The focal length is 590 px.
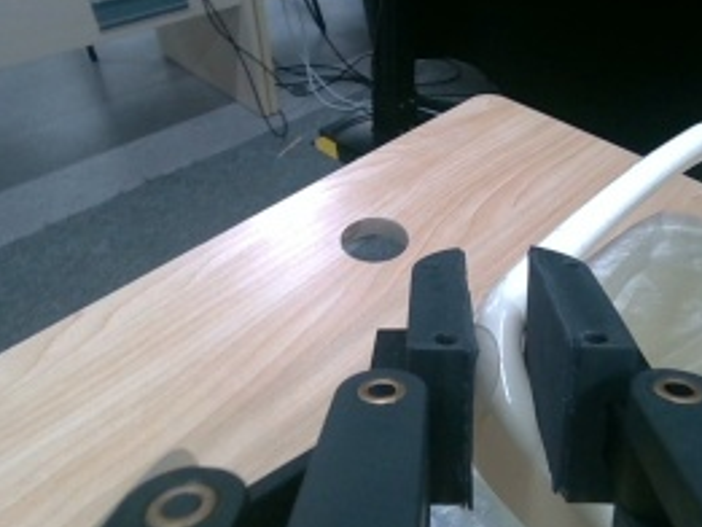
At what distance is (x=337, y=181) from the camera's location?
0.484 m

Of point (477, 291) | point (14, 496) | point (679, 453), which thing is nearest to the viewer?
point (679, 453)

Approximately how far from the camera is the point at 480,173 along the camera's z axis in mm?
486

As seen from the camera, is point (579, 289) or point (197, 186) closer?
point (579, 289)

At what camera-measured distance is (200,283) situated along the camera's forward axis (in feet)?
1.332

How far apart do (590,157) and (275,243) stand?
0.939ft

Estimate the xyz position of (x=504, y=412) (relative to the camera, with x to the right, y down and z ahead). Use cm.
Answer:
(2.4, 2.3, 8.8)

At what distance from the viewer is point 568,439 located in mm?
75

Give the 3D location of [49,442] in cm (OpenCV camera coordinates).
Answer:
(-15.4, 9.3, 32.7)

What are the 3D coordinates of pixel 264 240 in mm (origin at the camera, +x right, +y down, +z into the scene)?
(-60, -16, 435)

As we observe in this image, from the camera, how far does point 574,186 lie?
1.532 ft

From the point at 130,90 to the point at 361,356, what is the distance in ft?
5.664

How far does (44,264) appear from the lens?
4.288 feet

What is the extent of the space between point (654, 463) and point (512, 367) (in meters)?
0.033

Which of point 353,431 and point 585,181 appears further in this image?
point 585,181

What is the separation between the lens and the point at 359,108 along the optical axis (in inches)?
68.09

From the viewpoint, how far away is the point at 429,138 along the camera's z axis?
528mm

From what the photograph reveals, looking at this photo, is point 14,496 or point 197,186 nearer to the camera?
point 14,496

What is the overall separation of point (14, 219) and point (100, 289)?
336 millimetres

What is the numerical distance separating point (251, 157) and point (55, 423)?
4.244 ft

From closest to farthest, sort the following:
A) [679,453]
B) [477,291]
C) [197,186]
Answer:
[679,453] → [477,291] → [197,186]

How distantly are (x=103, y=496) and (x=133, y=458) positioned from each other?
21 millimetres

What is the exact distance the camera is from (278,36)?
6.288ft
